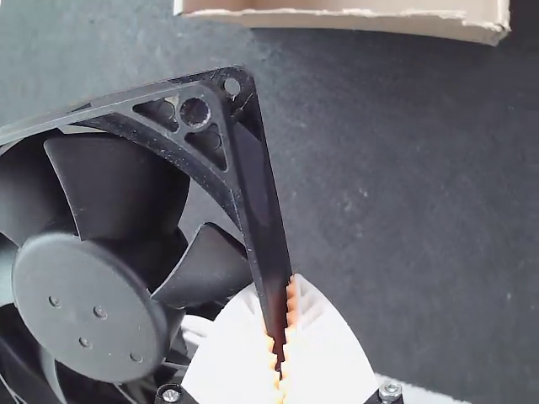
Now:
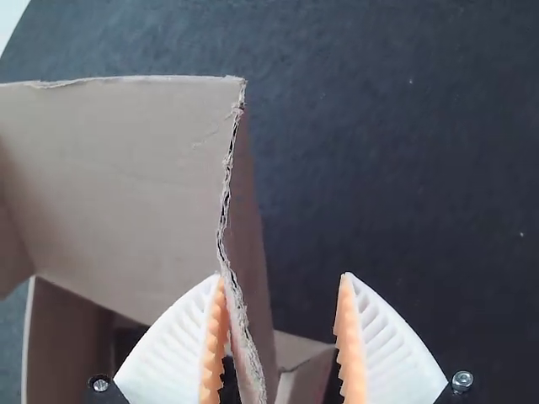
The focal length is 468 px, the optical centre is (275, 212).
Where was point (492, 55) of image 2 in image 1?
out of view
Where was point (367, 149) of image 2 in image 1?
out of view
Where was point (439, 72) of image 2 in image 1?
out of view
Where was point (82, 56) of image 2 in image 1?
out of view
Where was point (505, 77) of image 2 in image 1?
out of view
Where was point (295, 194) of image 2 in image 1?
out of view
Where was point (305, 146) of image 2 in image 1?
out of view
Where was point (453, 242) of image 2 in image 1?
out of view
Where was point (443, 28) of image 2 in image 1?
out of view
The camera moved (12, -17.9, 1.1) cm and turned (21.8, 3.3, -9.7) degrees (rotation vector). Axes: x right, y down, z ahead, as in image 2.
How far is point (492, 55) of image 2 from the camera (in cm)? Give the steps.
Same point in image 1: out of view, so can't triangulate
Depth ~ 26.8 cm
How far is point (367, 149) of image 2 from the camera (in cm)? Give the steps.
Same point in image 1: out of view, so can't triangulate
Depth ~ 28.8 cm
